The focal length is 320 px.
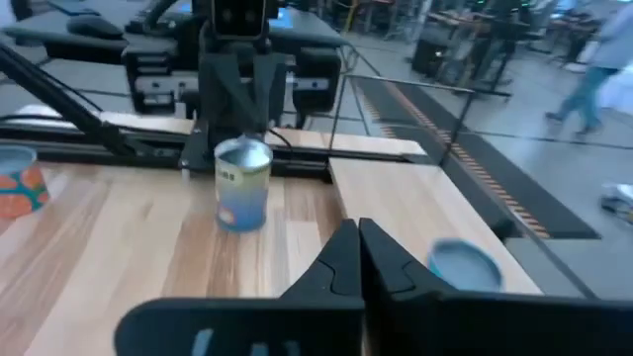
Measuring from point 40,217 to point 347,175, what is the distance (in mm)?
383

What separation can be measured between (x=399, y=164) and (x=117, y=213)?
408mm

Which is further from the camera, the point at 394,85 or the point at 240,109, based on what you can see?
the point at 394,85

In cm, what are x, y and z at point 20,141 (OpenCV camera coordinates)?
(-43.5, -5.6, 46.0)

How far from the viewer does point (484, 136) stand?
302.1cm

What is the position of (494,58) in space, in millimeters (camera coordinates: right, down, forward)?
(2009, -1409, 3673)

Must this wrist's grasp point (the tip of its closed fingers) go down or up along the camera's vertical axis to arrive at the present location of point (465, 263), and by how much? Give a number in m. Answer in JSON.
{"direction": "down", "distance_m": 0.054}

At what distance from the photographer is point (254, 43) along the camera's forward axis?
0.293m

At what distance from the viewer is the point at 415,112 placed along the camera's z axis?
312.3 cm

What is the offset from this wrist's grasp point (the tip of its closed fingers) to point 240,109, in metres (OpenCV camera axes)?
(-0.075, -0.077, 0.152)

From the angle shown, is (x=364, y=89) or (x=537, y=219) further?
(x=364, y=89)

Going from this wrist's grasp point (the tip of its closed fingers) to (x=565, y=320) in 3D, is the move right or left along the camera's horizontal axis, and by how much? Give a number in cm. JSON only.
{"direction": "right", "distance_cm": 1.7}

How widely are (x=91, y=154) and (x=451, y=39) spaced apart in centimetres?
419.5

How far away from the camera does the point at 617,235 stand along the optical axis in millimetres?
2023

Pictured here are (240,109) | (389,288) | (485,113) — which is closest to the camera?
(389,288)

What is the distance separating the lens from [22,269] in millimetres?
311

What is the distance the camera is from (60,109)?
16.26 inches

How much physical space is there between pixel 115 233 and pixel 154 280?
88 mm

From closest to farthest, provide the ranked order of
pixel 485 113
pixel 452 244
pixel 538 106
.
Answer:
1. pixel 452 244
2. pixel 485 113
3. pixel 538 106

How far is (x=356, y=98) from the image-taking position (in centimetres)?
308.5

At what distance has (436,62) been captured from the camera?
399.0 cm

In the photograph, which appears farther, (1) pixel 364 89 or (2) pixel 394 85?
(2) pixel 394 85

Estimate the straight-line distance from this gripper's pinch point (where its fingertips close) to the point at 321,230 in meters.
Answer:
0.326

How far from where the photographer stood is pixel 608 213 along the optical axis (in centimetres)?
223.2

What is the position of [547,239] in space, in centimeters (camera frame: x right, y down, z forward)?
(132.1, 34.3, 184.5)

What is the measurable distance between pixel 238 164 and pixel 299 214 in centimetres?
12.7

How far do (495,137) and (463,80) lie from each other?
1.207 meters
